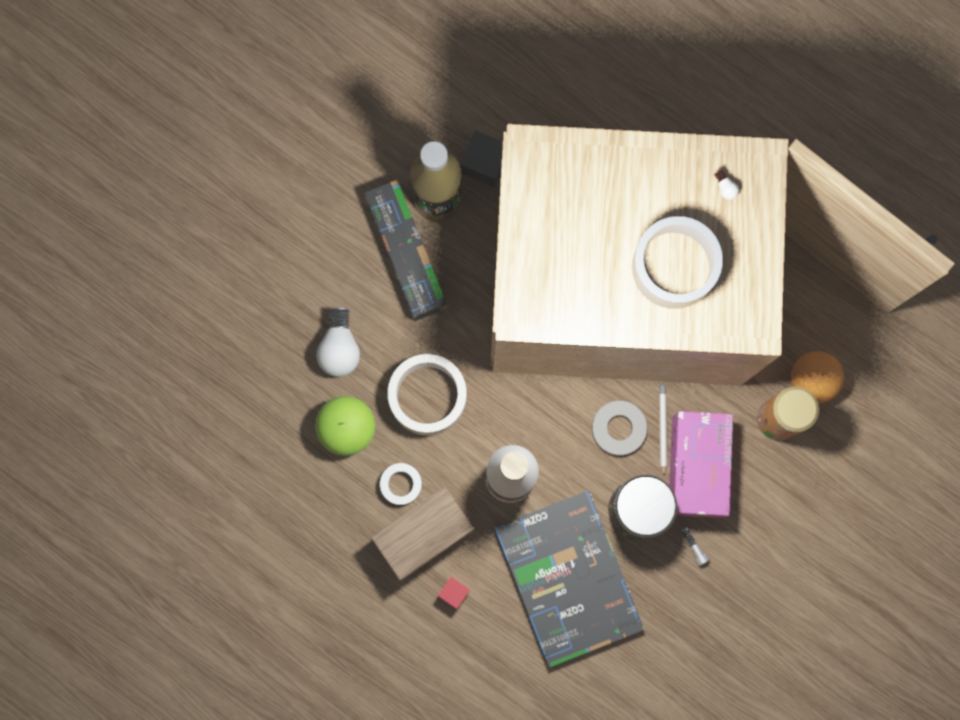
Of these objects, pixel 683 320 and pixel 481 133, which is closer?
pixel 683 320

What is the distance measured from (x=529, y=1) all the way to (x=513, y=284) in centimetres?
51.2

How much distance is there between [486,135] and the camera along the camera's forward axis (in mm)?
2233

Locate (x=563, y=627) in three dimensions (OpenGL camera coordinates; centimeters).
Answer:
(10.2, -32.5, -218.9)

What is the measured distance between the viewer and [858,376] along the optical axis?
88.40 inches

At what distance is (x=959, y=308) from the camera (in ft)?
7.405

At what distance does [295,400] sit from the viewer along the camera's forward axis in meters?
2.238

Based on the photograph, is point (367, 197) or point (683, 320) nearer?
point (683, 320)

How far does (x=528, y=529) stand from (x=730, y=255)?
17.88 inches

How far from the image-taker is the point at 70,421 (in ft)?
7.328

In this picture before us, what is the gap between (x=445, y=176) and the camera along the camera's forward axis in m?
2.097

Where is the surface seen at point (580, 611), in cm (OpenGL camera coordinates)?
(12.2, -30.6, -219.1)

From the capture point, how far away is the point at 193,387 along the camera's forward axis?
224.0cm

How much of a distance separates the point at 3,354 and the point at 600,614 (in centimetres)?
80.7

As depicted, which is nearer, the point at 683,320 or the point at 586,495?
the point at 683,320

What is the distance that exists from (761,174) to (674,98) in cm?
34.4

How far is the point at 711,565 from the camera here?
7.267 feet
